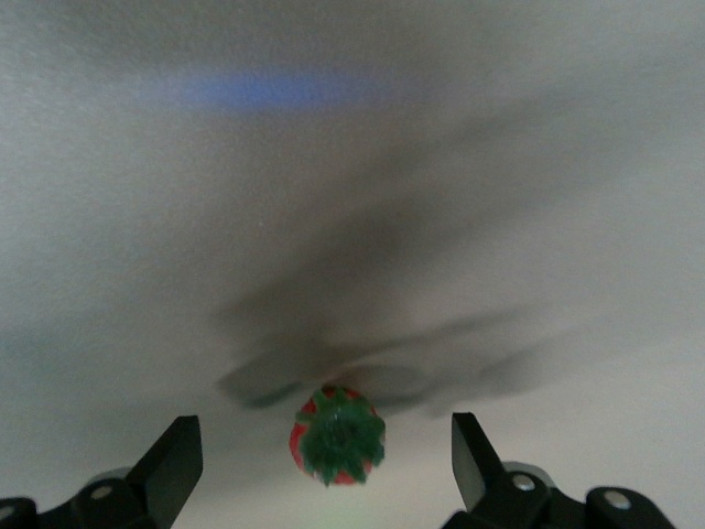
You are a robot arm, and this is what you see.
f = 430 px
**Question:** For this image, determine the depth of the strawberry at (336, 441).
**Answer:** Around 5.6 inches.

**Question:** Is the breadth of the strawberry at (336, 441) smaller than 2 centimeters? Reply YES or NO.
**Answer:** NO

